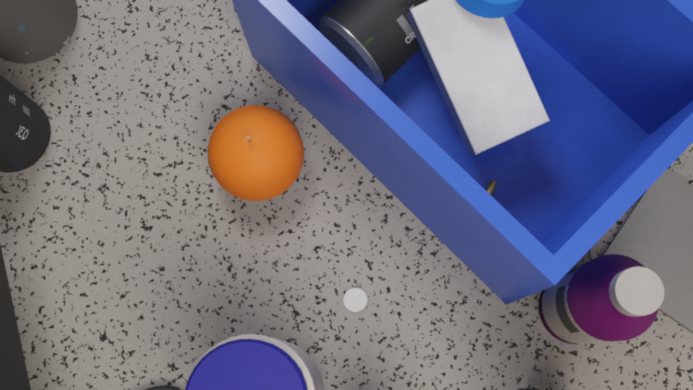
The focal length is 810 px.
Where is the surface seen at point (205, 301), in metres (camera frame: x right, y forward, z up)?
(-0.115, 0.662, -0.087)

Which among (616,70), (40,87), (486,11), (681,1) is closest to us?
(681,1)

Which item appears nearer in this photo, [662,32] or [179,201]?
[662,32]

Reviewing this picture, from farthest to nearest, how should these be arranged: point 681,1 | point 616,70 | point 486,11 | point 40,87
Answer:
point 40,87 → point 616,70 → point 486,11 → point 681,1

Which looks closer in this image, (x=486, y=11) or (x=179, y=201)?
(x=486, y=11)

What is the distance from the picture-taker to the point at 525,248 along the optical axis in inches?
19.48

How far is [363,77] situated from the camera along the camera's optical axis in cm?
51.9

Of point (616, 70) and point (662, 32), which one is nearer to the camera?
point (662, 32)

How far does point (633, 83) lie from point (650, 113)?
0.107 feet

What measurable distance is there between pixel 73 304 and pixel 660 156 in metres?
0.460

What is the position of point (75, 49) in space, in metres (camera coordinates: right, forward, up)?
(-0.236, 0.708, 0.126)

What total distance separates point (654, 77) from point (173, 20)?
0.401 meters

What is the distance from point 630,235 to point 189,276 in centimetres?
36.1

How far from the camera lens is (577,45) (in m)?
0.660

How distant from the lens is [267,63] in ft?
2.206

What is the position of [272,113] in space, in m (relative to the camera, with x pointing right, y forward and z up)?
(-0.057, 0.632, 0.063)

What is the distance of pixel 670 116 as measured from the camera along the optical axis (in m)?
0.631

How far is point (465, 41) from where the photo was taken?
59.5cm

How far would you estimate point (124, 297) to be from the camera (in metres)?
0.664

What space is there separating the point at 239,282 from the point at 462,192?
0.238m

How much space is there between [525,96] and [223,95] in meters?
0.257

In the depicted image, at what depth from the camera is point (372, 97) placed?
516mm

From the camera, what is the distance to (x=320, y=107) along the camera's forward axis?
640mm
